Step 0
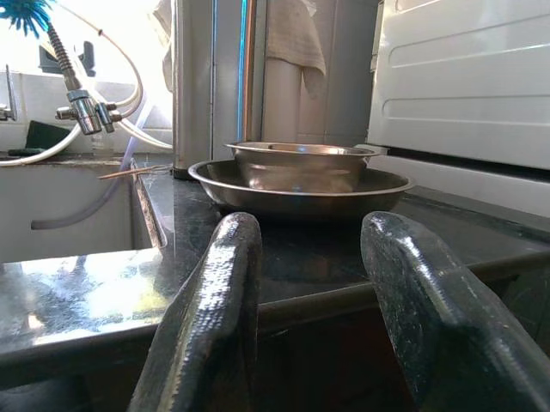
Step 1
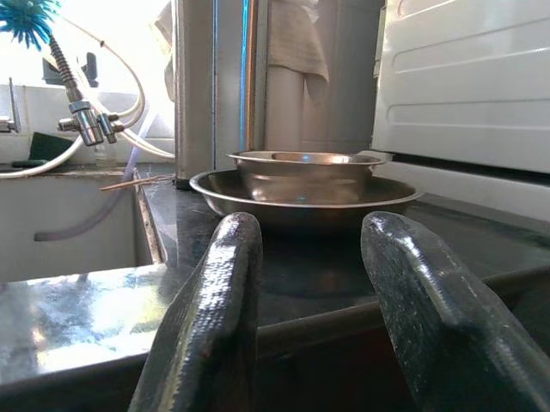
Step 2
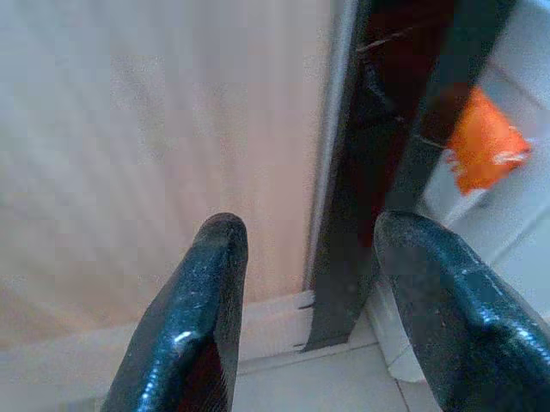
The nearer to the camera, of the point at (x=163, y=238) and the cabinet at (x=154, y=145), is the cabinet at (x=154, y=145).
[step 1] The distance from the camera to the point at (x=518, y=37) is 0.41 m.
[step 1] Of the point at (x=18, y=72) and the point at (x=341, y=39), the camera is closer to the point at (x=18, y=72).
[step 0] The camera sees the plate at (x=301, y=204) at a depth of 0.24 m.
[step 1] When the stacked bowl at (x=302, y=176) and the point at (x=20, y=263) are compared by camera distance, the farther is the point at (x=20, y=263).
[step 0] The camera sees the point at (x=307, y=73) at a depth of 0.58 m.
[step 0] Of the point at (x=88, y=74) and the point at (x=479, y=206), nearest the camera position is the point at (x=479, y=206).
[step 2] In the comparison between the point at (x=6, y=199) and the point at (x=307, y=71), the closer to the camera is the point at (x=307, y=71).
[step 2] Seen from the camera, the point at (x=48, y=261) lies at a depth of 0.33 m.
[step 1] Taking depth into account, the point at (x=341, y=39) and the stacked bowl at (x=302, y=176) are 0.53 m apart.
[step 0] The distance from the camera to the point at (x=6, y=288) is 0.16 m.
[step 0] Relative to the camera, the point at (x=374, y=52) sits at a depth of 0.64 m.
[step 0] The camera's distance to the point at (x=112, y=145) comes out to 0.58 m.
